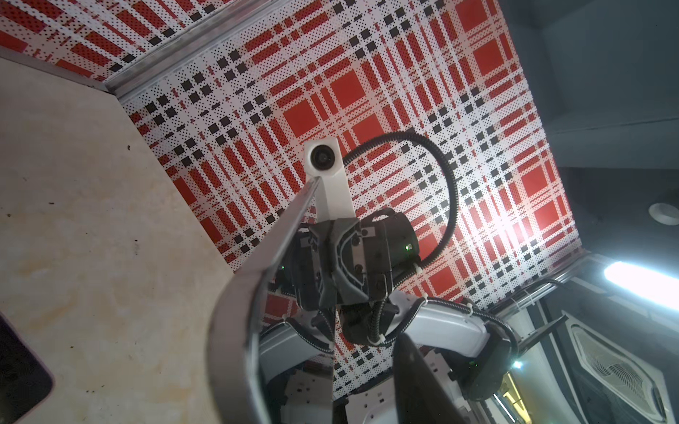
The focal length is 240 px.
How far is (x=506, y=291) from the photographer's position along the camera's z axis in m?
0.77

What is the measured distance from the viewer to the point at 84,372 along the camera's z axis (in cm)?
26.8

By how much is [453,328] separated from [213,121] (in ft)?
2.18

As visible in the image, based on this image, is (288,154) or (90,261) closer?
(90,261)

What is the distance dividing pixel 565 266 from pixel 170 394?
1035mm

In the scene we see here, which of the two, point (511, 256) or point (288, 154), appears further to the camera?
point (511, 256)

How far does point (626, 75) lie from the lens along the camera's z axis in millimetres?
1854

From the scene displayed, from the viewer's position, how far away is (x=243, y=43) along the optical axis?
59.3 centimetres

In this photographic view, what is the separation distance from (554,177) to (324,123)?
2.294 ft

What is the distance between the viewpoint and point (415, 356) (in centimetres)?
7.7

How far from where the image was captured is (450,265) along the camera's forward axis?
73.4 centimetres

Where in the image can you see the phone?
(265, 248)

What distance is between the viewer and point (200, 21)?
0.55m

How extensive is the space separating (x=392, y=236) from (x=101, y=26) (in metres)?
0.62

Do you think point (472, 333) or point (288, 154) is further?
point (288, 154)

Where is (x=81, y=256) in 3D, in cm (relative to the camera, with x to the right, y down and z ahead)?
(-32.6, 5.3, 32.1)

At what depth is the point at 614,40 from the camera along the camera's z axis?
1848 mm

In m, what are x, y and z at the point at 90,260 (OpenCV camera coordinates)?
(-0.321, 0.058, 0.327)
